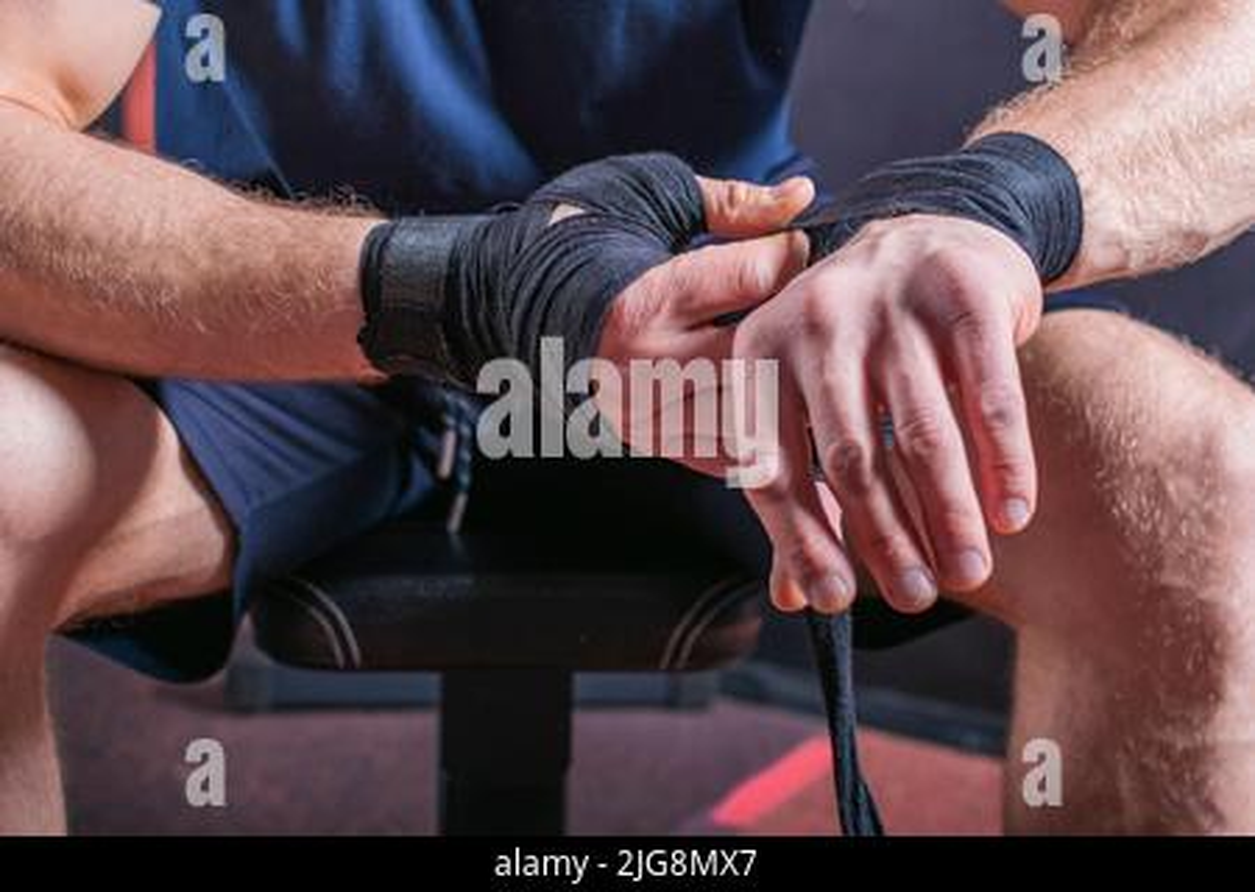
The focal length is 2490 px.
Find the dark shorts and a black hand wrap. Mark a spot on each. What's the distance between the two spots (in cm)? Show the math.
Dark shorts: at (391, 469), depth ≈ 124.8 cm
Black hand wrap: at (522, 268), depth ≈ 99.4 cm
Offset in the image plane ≈ 11.3 cm
Depth offset = 124.8 - 99.4 = 25.4 cm
Straight-line distance = √(offset in the image plane² + depth offset²) = √(11.3² + 25.4²) = 27.8 cm
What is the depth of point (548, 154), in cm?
127.3
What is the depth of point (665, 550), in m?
1.18
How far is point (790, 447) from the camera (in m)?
0.94
